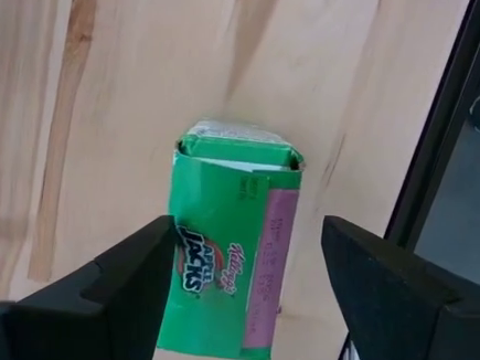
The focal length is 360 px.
What's the offset between my fingertips and the green box at [230, 257], per axis of my own frame?
Answer:
0.007 metres left, 0.005 metres down and 0.006 metres back
